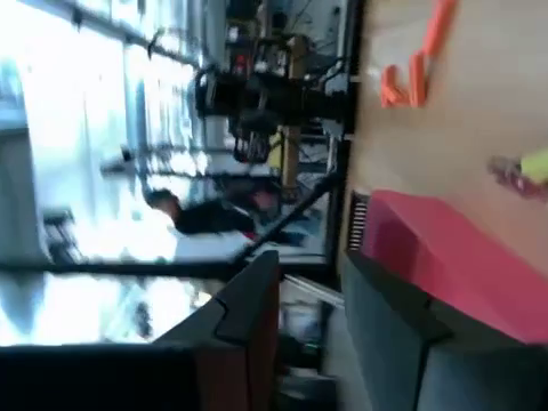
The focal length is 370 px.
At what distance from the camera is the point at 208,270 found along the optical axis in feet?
2.65

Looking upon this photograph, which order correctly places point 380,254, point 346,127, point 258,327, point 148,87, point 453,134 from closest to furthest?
1. point 258,327
2. point 453,134
3. point 380,254
4. point 346,127
5. point 148,87

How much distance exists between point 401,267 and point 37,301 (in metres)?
3.32

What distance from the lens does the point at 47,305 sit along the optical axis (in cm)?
307.1

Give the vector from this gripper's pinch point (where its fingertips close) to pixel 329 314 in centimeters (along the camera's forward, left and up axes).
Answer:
(75.5, -11.7, -23.6)

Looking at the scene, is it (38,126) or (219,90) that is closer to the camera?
(219,90)

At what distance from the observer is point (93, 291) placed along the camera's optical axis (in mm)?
3701

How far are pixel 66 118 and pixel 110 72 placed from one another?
0.78 metres

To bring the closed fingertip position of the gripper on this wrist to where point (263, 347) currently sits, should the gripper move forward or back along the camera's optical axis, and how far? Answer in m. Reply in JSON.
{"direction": "back", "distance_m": 0.036}

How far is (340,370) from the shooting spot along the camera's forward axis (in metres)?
0.77

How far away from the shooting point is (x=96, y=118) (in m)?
3.71

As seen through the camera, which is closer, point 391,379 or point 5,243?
point 391,379

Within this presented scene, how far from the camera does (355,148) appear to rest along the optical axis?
2.279 feet

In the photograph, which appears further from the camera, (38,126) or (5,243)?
(38,126)

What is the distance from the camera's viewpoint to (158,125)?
4428 mm

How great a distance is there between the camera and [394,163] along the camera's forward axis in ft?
1.65

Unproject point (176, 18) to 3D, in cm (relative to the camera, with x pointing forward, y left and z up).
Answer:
(511.9, 135.2, 258.8)

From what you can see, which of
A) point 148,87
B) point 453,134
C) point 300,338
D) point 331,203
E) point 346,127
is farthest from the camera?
point 148,87

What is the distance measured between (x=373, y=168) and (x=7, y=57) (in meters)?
3.06

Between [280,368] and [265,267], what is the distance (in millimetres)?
892

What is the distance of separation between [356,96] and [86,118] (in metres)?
3.55

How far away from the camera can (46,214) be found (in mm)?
3295

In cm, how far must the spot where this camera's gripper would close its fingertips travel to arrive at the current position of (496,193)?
24.8

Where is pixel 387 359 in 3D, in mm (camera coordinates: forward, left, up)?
(73, -22, -30)

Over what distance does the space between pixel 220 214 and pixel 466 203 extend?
216.4 centimetres

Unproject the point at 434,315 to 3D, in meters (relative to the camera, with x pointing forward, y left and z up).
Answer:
(0.066, -0.029, -0.020)

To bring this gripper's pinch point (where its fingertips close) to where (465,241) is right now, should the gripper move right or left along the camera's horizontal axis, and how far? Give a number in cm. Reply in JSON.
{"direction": "right", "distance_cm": 13.8}
